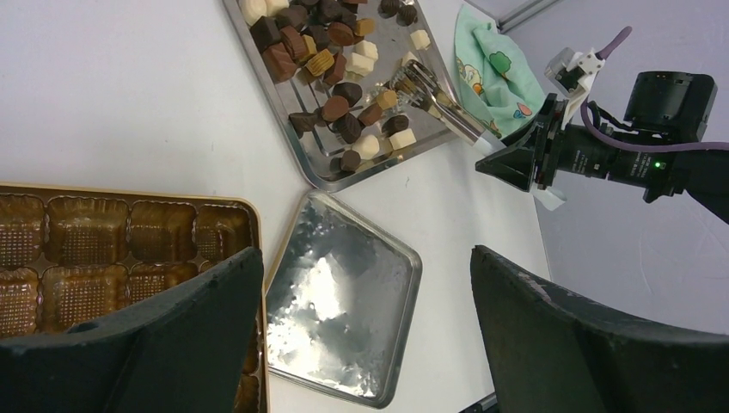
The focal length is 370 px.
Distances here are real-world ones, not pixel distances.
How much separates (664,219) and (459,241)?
0.408 meters

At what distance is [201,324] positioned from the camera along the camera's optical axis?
0.093 metres

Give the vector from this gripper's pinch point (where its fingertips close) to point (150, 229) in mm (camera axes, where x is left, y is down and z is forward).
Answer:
(163, -3, 127)

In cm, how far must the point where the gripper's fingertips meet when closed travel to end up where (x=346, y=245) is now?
26.6

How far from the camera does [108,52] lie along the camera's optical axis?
0.303 meters

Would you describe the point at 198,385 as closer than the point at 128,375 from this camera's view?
No

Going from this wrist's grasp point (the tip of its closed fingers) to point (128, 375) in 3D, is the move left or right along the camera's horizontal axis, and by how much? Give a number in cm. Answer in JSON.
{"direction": "left", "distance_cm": 4.1}

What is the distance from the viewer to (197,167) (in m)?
0.329

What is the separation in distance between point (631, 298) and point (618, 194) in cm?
19.8

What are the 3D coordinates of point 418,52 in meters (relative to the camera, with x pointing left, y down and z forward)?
(-0.077, -0.246, 0.590)

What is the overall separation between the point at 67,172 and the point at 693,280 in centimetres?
86.6

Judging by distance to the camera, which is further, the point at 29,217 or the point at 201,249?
the point at 201,249

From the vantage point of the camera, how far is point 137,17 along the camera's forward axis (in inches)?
12.76

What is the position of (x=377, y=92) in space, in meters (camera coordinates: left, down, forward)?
(-0.011, -0.157, 0.506)

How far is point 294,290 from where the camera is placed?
362mm

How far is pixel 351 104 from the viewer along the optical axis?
45.7cm

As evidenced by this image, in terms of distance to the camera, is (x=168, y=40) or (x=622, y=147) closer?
(x=168, y=40)

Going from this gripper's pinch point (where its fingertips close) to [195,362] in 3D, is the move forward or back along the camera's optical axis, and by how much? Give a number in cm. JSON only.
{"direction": "back", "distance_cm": 5.9}

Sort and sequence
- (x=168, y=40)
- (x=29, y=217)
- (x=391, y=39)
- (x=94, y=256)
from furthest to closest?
(x=391, y=39) > (x=168, y=40) > (x=94, y=256) > (x=29, y=217)

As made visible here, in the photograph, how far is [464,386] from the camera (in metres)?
0.492

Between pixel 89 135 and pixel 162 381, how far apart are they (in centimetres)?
28.3

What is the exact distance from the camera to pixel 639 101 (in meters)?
0.391

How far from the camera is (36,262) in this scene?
237 millimetres

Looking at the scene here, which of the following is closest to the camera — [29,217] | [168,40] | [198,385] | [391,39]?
[198,385]

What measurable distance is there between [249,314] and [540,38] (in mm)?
914

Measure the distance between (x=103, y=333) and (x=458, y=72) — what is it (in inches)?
26.22

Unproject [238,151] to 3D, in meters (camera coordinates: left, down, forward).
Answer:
(0.127, -0.055, 0.359)
